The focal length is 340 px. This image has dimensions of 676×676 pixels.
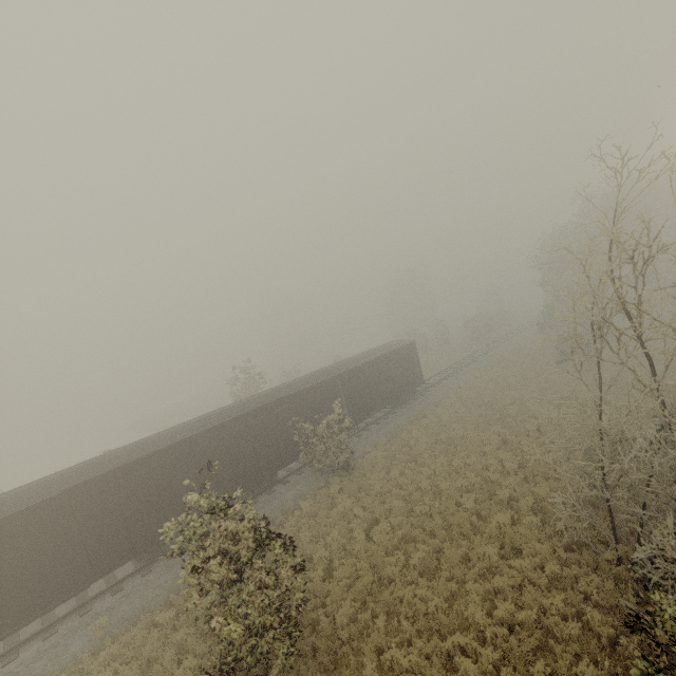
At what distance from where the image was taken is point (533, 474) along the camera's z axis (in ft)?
48.8

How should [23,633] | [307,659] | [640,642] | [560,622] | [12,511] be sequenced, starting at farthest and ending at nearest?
[23,633]
[12,511]
[307,659]
[560,622]
[640,642]

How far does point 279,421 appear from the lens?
60.3 ft

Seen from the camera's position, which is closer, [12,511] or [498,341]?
[12,511]

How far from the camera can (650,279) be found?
2892cm

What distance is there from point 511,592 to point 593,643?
202cm

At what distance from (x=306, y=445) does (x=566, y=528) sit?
37.9 feet

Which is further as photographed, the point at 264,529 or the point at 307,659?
the point at 307,659

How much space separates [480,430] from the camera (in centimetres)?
2062

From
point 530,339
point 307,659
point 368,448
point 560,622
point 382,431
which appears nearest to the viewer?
point 560,622

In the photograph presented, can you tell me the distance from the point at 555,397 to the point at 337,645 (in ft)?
63.8

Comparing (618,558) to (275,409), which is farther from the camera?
(275,409)

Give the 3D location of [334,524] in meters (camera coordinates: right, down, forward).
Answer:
(-0.17, 8.38, 15.19)

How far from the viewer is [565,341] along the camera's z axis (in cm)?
2867

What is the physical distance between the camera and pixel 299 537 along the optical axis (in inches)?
573

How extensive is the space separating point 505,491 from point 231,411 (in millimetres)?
13096

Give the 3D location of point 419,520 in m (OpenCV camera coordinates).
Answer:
(3.35, 7.45, 13.81)

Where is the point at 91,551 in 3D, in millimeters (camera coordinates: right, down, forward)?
(-9053, 7851, 12406)

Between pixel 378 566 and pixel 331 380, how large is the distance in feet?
36.2

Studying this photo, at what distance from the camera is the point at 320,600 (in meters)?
11.2
